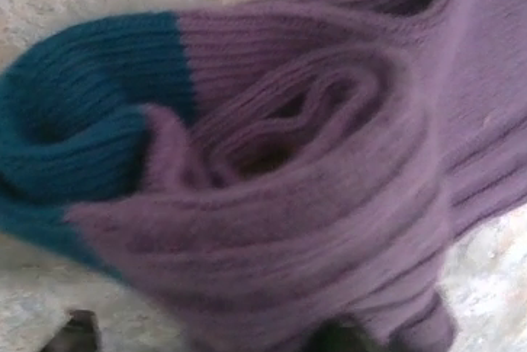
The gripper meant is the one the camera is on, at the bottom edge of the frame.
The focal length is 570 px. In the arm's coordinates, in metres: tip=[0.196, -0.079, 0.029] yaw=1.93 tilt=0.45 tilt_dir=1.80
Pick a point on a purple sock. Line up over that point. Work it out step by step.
Purple sock: pixel (320, 170)
Going straight down, the gripper lands at: (209, 340)
Offset right in the picture: about 0.015 m
Offset up in the picture: about 0.033 m
Picture right, in the arm's axes = (cos(yaw), sin(yaw)) = (cos(1.93), sin(1.93)) = (-0.352, 0.936)
Picture up, in the arm's axes = (-sin(yaw), cos(yaw)) = (-0.936, -0.352)
Move = offset right * picture right + offset up * picture up = 0.015 * (-0.352, 0.936) + 0.033 * (-0.936, -0.352) = (-0.036, 0.002) m
New position = tip + move = (0.196, -0.079) + (-0.036, 0.002) = (0.160, -0.077) m
Distance to move = sqrt((-0.036)^2 + 0.002^2) = 0.036 m
Lined up before moving (within 0.02 m)? 0.036 >= 0.02, so no
